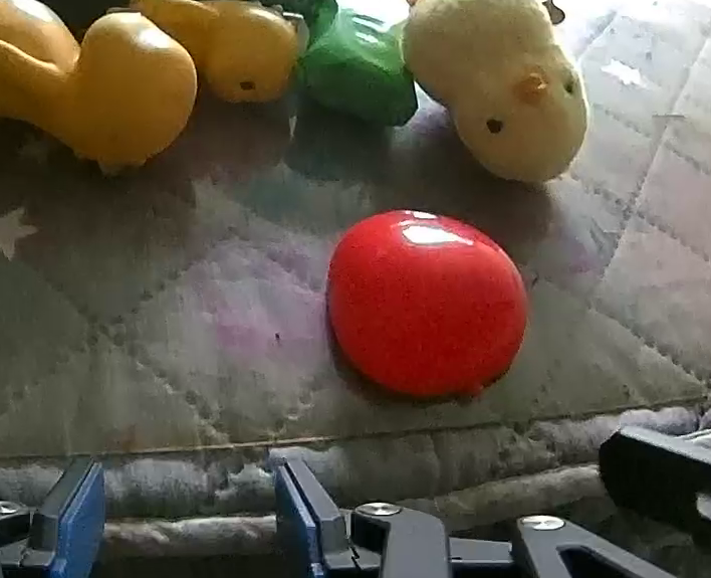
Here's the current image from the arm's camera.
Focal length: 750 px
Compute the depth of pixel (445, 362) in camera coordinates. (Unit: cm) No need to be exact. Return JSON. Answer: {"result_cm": 19}
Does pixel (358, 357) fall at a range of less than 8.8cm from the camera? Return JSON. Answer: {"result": false}
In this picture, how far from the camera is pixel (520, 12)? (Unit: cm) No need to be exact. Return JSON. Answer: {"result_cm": 24}
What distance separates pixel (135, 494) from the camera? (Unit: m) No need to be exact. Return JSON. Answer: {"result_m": 0.17}
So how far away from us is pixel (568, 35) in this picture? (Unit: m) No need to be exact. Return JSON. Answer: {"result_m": 0.36}
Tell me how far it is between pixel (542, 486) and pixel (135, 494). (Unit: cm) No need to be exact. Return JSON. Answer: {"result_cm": 10}
